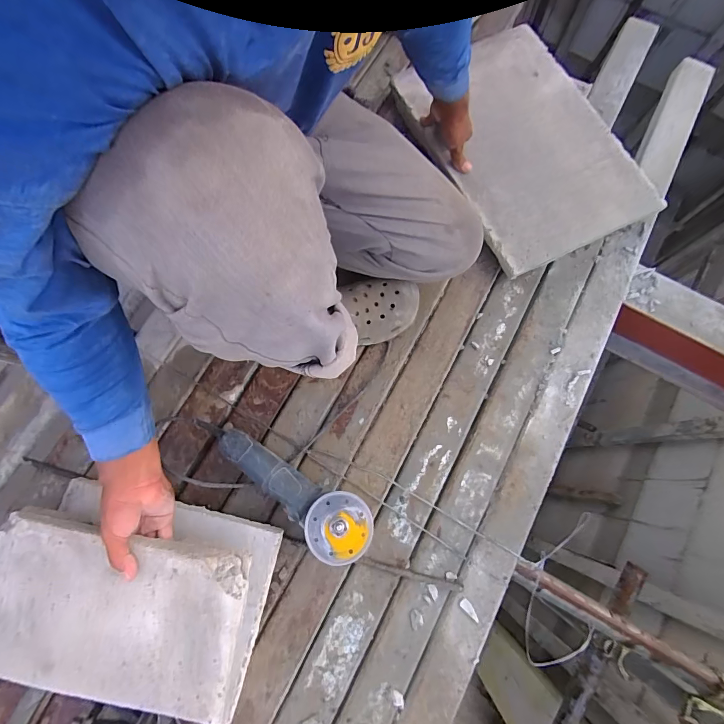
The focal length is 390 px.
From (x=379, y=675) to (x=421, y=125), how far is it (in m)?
1.02

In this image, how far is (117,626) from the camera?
0.52 m

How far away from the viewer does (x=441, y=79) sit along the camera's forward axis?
59.8 cm

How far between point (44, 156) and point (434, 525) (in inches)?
26.41

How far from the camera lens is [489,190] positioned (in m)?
0.78

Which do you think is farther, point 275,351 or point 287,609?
point 287,609

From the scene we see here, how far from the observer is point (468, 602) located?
630 millimetres

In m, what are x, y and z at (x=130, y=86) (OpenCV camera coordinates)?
(-0.110, -0.131, 0.183)

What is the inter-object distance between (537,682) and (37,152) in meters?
2.34

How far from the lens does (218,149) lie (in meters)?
0.19

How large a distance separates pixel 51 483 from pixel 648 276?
1246 millimetres

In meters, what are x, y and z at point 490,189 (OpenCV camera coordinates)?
(0.261, -0.351, 0.786)

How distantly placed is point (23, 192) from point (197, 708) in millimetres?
631

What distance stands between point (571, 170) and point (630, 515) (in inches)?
70.04

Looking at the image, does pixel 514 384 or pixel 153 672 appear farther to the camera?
pixel 514 384

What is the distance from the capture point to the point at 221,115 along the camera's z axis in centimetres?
19.5

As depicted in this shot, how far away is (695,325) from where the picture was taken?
0.81 meters

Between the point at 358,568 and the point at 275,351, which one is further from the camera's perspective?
the point at 358,568

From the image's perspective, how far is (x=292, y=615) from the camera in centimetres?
62.3

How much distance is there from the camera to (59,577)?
0.52 meters

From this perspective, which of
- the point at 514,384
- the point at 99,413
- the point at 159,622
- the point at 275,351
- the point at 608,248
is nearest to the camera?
the point at 275,351

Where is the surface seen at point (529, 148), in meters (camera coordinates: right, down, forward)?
(0.358, -0.457, 0.828)

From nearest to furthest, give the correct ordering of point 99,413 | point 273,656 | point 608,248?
1. point 99,413
2. point 273,656
3. point 608,248
